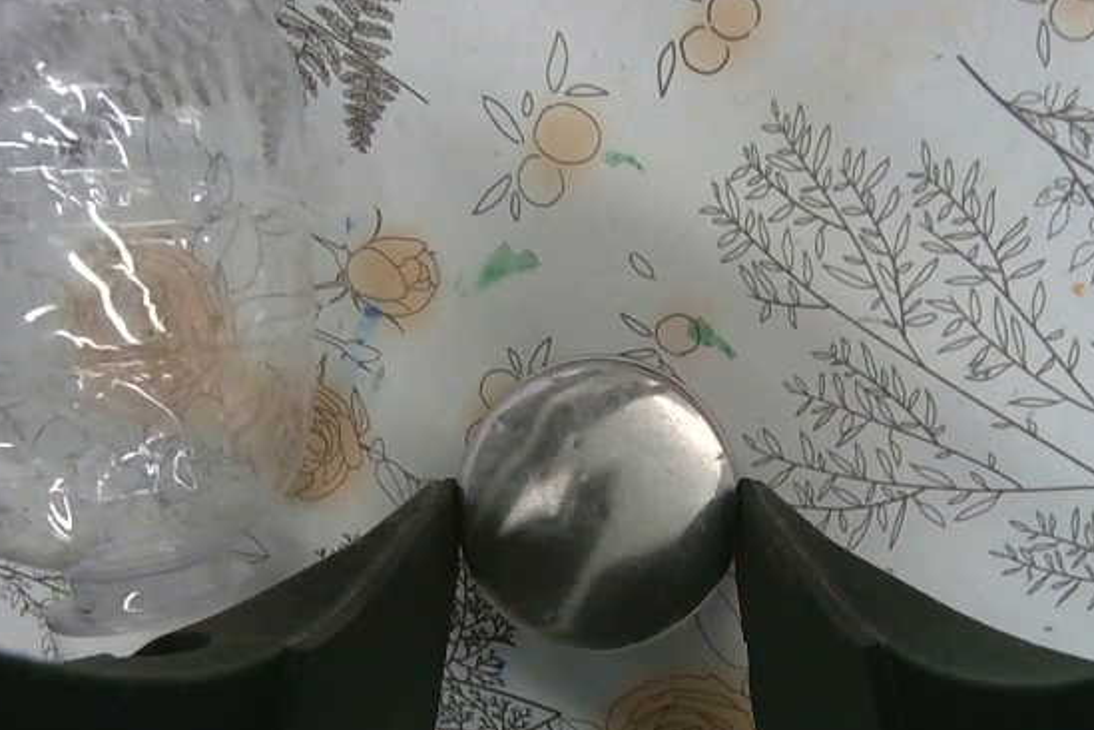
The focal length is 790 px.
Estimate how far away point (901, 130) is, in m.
0.139
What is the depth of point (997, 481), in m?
0.146
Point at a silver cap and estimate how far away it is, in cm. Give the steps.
Position in the image: (600, 501)
Edges: (597, 360), (597, 649)
Apparent size = 649 - 360 = 289 px
True size ~ 5.3 cm
Depth = focal length * true size / apparent size = 790 * 5.3 / 289 = 14.5 cm
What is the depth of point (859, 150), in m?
0.140
